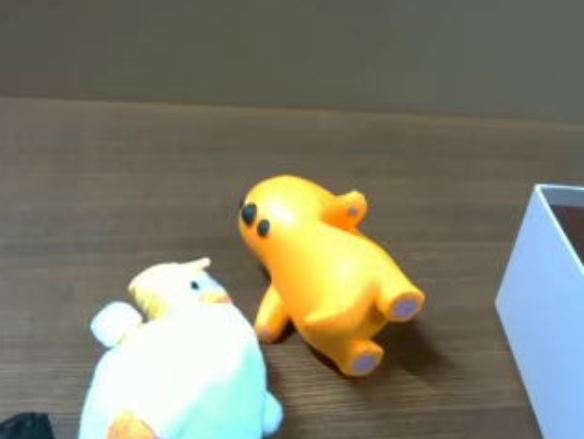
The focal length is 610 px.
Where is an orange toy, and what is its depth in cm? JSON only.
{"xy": [339, 291], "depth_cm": 30.6}
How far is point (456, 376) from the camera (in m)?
0.340
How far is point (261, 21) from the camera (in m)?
0.561
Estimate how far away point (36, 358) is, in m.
0.315
